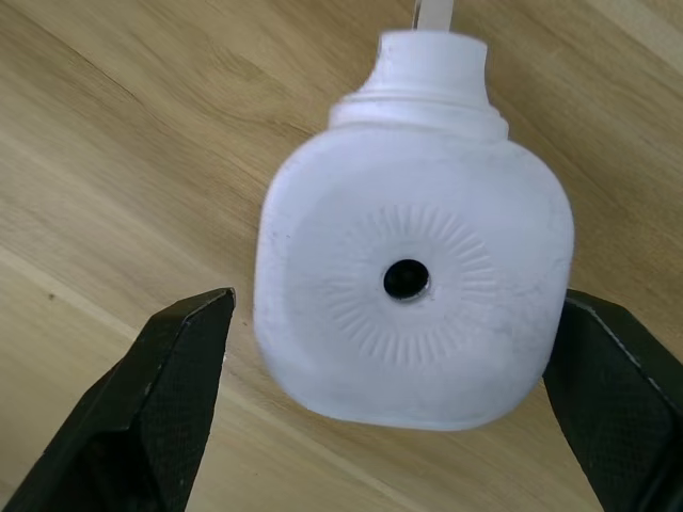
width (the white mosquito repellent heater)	2.2 inches
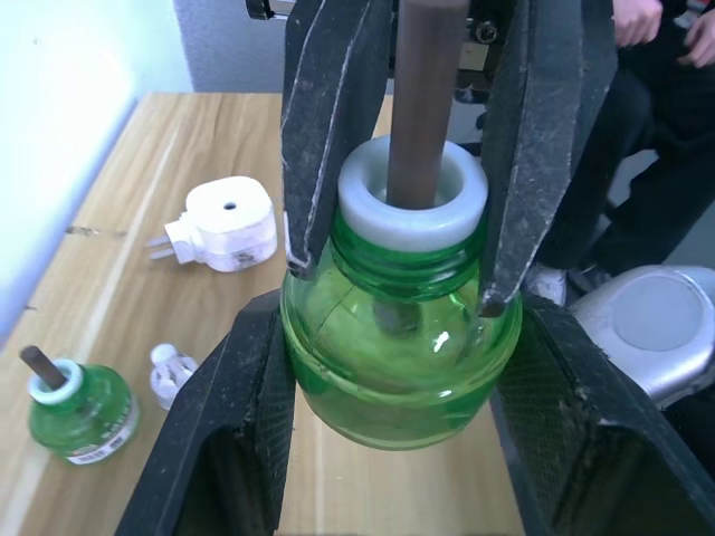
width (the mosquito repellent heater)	2.8 inches
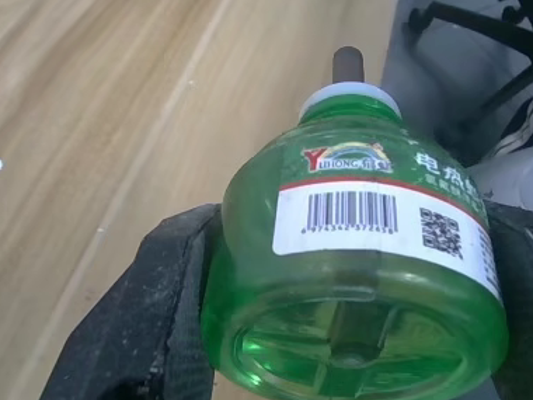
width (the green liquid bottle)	1.8 inches
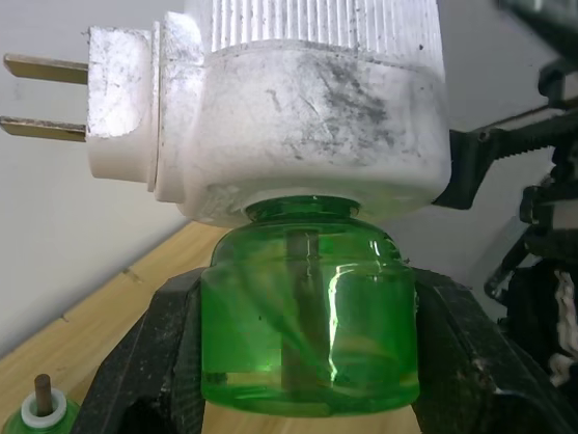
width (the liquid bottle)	1.6 inches
